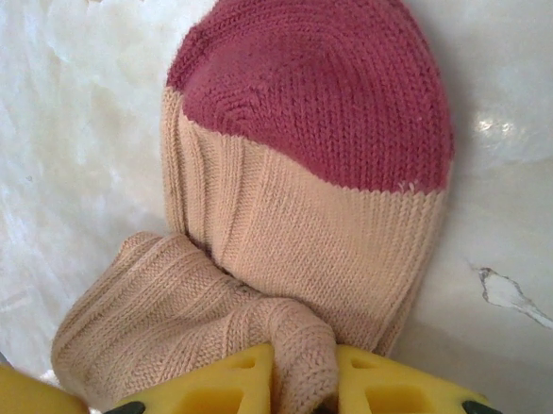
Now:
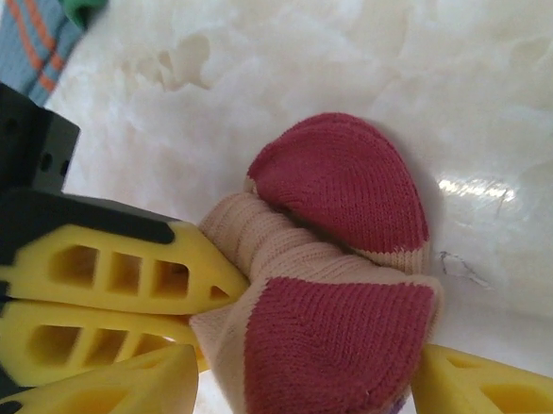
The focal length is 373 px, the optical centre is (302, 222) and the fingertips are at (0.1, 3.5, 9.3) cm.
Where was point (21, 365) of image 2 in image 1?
out of view
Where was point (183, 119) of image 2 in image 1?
[115, 47]
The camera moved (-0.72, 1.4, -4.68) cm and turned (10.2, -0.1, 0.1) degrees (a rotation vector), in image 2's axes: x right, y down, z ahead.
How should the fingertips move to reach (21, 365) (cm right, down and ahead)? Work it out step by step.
In image 1: out of view, so can't triangulate
Depth by eye ≈ 9.0 cm
Right of the camera = (x − centre x) × depth ÷ focal length = (21 − 302) × 9.0 ÷ 373 = -6.8 cm
Down from the camera = (y − centre y) × depth ÷ focal length = (365 − 222) × 9.0 ÷ 373 = 3.5 cm
From the fingertips = (right, down, depth) − fingertips = (-6.8, 3.5, 9.0) − (0.1, 3.5, 9.3) = (-6.9, 0.0, -0.3) cm
Between the fingers? no
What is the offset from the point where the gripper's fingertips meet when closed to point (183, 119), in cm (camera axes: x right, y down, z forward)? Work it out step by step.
In image 1: (115, 47)
Lens distortion: small
Without the rotation = (115, 47) rotated by (-10.2, 0.1, -0.1) degrees = (127, 123)
Parallax in x = 127 − 183 = -56 px
Pixels from centre = 127 − 302 = -175 px
Depth = (focal length × move right − pixels from centre × move ahead) ÷ parallax = (373 × (-0.72) − (-175) × (-4.68)) ÷ (-56) = (-268.56 − 819) ÷ (-56) = -1087.56 ÷ (-56) = 19.4 cm
Right of the camera = (x − centre x) × depth ÷ focal length = (183 − 302) × 19.4 ÷ 373 = -6.2 cm
Down from the camera = (y − centre y) × depth ÷ focal length = (119 − 222) × 19.4 ÷ 373 = -5.4 cm
From the fingertips = (right, down, depth) − fingertips = (-6.2, -5.4, 19.4) − (0.1, 3.5, 9.3) = (-6.3, -8.9, 10.1) cm
Between the fingers? no
